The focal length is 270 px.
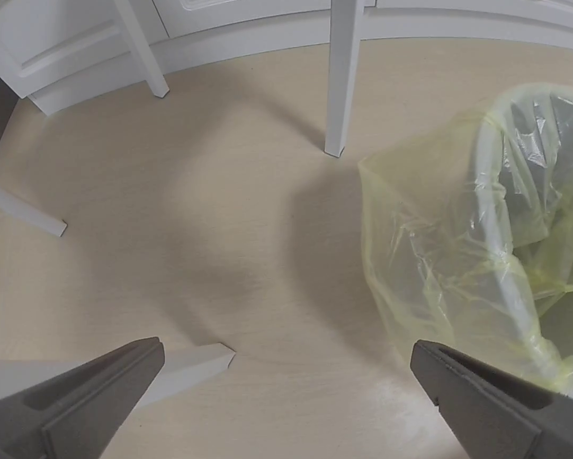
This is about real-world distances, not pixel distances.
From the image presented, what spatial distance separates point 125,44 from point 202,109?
8.10 inches

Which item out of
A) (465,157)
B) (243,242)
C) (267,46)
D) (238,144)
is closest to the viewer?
(465,157)

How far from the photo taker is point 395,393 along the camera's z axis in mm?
295

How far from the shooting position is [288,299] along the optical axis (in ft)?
1.133

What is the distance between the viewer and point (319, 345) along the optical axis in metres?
0.323

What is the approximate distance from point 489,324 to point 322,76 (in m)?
0.494

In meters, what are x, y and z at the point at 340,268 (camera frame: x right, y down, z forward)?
(0.070, 0.051, 0.353)

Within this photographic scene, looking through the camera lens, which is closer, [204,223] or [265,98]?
[204,223]

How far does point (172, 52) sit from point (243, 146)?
0.272m

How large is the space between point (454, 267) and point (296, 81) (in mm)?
459

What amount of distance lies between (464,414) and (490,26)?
0.785 m

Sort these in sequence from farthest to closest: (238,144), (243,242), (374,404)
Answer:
(238,144) → (243,242) → (374,404)

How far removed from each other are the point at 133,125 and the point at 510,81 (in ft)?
2.616

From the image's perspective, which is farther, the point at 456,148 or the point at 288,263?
the point at 288,263

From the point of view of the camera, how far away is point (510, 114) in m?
0.135

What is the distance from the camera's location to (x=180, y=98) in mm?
481

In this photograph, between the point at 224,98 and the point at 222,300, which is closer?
the point at 222,300

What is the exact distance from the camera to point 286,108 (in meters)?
0.448

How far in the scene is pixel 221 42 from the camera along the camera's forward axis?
0.465 m

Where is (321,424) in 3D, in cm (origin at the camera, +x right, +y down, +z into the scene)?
(4.2, 23.4, 29.1)

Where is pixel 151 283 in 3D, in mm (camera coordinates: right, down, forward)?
(-191, 79, 365)

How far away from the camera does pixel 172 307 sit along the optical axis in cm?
35.2

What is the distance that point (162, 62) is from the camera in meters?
0.476
